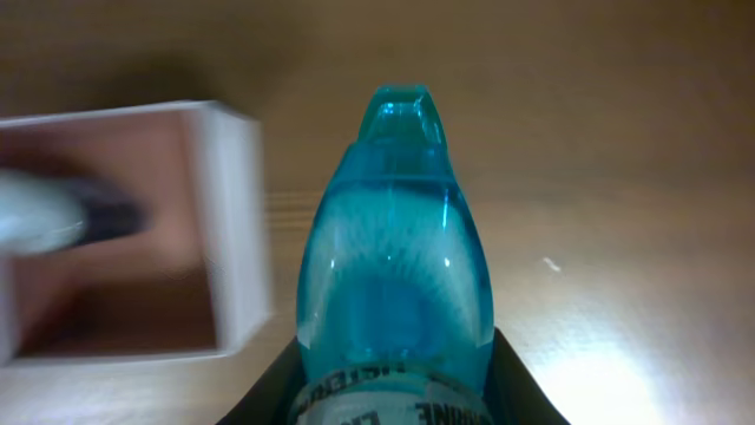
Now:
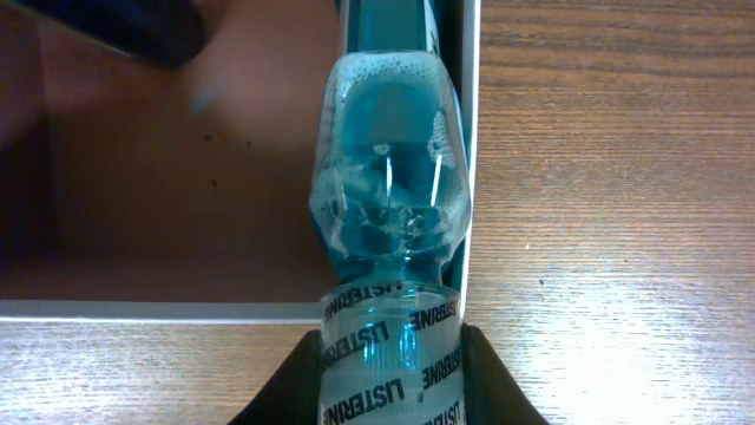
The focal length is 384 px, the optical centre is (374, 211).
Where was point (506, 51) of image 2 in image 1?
[301, 212]
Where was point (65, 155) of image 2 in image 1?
[90, 278]
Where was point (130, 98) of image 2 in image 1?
[120, 249]
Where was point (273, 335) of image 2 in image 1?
[200, 364]
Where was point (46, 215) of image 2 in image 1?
[83, 310]
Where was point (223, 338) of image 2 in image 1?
[175, 367]
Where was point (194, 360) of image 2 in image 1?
[161, 380]
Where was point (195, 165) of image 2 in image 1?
[154, 279]
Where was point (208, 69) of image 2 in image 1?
[156, 232]
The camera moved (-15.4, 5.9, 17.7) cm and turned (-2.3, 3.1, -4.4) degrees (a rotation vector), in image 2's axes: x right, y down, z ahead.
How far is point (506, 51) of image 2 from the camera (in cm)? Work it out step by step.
Same point in image 1: (301, 212)
Lens distortion: small
Corrected for the turn = (301, 212) rotated by (2.3, -3.1, 4.4) degrees = (280, 190)
Parallax in x = 280 − 506 = -226 px
Pixels from centre = 280 − 374 = -94 px
Depth = (focal length × move right − pixels from centre × move ahead) ÷ parallax = (384 × (-15.4) − (-94) × 17.7) ÷ (-226) = (-5913.6 − (-1663.8)) ÷ (-226) = -4249.8 ÷ (-226) = 18.8 cm
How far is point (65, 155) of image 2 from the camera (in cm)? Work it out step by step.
Same point in image 1: (90, 278)
Lens distortion: small
Corrected for the turn = (90, 278) rotated by (2.3, -3.1, 4.4) degrees = (54, 241)
Parallax in y = 241 − 155 = 86 px
Pixels from centre = 241 − 211 = 30 px
Depth = (focal length × move down − pixels from centre × move ahead) ÷ parallax = (384 × 5.9 − 30 × 17.7) ÷ 86 = (2265.6 − 531) ÷ 86 = 1734.6 ÷ 86 = 20.2 cm
